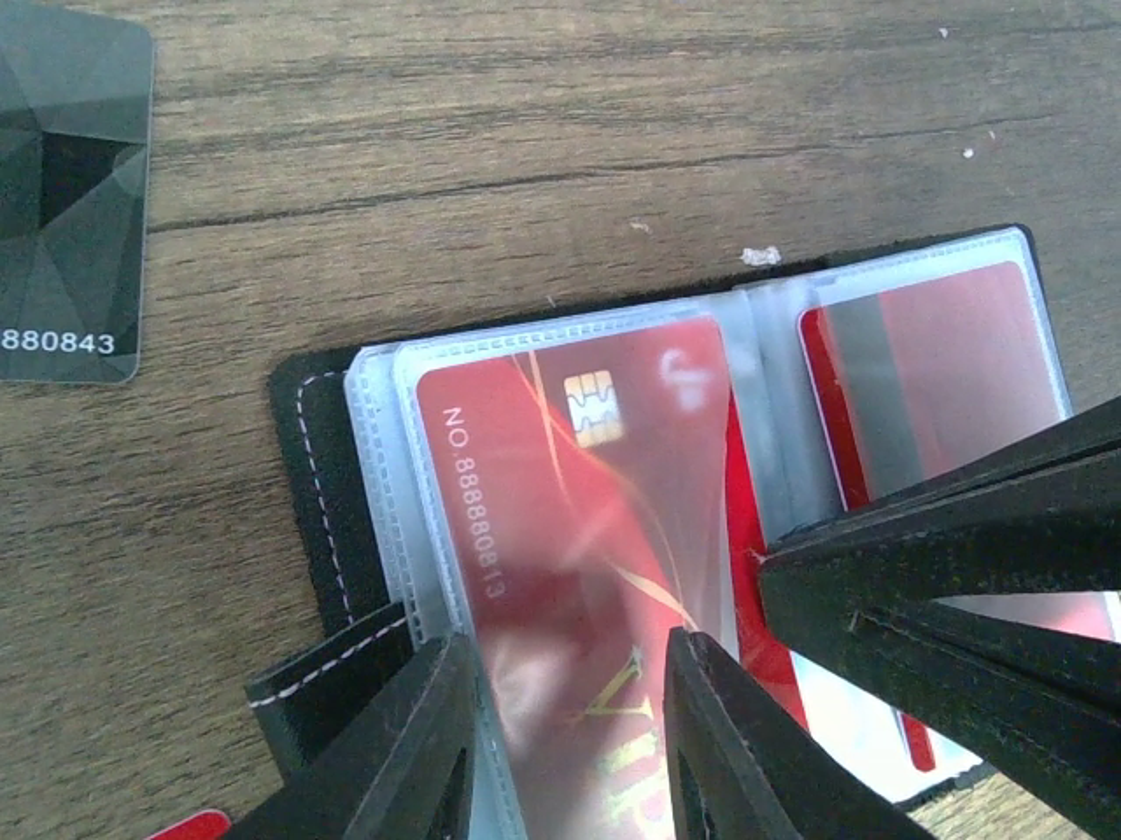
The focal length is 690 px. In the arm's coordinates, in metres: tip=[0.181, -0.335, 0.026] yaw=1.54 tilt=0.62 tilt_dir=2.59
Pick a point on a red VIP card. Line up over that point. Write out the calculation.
Red VIP card: at (578, 454)
Spot straight below the gripper: (561, 668)
Offset right in the image ≈ 0.003 m
Offset up in the image ≈ 0.030 m
Image right, in the arm's axes = (cos(yaw), sin(yaw)) = (cos(1.54), sin(1.54)) = (0.031, 1.000)
Image up, in the arm's axes = (-sin(yaw), cos(yaw)) = (-1.000, 0.031)
Move = offset right × image right + offset up × image up = 0.003 × (0.031, 1.000) + 0.030 × (-1.000, 0.031) = (-0.030, 0.004) m
Goal = tip + move = (0.181, -0.335) + (-0.030, 0.004) = (0.151, -0.331) m
Length of the move = √((-0.030)² + 0.004²) = 0.030 m
Lined up already (within 0.02 m)? 0.030 ≥ 0.02, so no
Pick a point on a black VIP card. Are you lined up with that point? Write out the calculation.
Black VIP card: at (76, 70)
Spot straight below the gripper: (561, 668)
Offset right in the image ≈ -0.069 m
Offset up in the image ≈ 0.086 m
Image right, in the arm's axes = (cos(yaw), sin(yaw)) = (cos(1.54), sin(1.54)) = (0.031, 1.000)
Image up, in the arm's axes = (-sin(yaw), cos(yaw)) = (-1.000, 0.031)
Move = offset right × image right + offset up × image up = -0.069 × (0.031, 1.000) + 0.086 × (-1.000, 0.031) = (-0.088, -0.066) m
Goal = tip + move = (0.181, -0.335) + (-0.088, -0.066) = (0.093, -0.401) m
Length of the move = √((-0.088)² + (-0.066)²) = 0.110 m
Lined up (within 0.02 m)? 0.110 ≥ 0.02, so no
